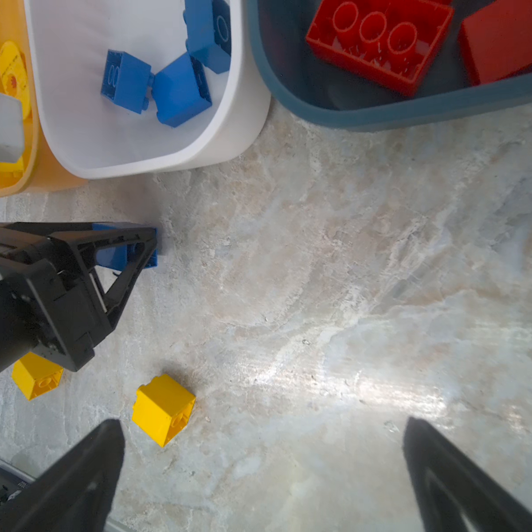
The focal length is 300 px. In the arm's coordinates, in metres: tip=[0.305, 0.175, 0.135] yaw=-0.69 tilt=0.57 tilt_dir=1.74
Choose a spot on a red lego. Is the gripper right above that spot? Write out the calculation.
Red lego: pixel (379, 39)
Where the gripper would land: (339, 325)
Offset right in the picture ~ 0.023 m
Offset up in the picture ~ 0.149 m
Picture right, in the arm's axes = (cos(yaw), sin(yaw)) = (cos(-0.69), sin(-0.69)) = (0.771, -0.637)
Picture up, in the arm's axes = (-sin(yaw), cos(yaw)) = (0.637, 0.771)
Move = offset right * picture right + offset up * picture up = 0.023 * (0.771, -0.637) + 0.149 * (0.637, 0.771) = (0.113, 0.100) m
Target = tip + move = (0.305, 0.175) + (0.113, 0.100) = (0.418, 0.275) m
Length of the move = sqrt(0.113**2 + 0.100**2) = 0.151 m
Lined up (within 0.02 m)? 0.151 >= 0.02, so no
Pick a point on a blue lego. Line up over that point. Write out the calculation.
Blue lego: pixel (128, 78)
Where the gripper would land: (339, 325)
Offset right in the picture ~ -0.139 m
Offset up in the picture ~ 0.159 m
Picture right, in the arm's axes = (cos(yaw), sin(yaw)) = (cos(-0.69), sin(-0.69)) = (0.771, -0.637)
Picture up, in the arm's axes = (-sin(yaw), cos(yaw)) = (0.637, 0.771)
Move = offset right * picture right + offset up * picture up = -0.139 * (0.771, -0.637) + 0.159 * (0.637, 0.771) = (-0.006, 0.211) m
Target = tip + move = (0.305, 0.175) + (-0.006, 0.211) = (0.299, 0.386) m
Length of the move = sqrt((-0.006)**2 + 0.211**2) = 0.211 m
Lined up already (within 0.02 m)? 0.211 >= 0.02, so no
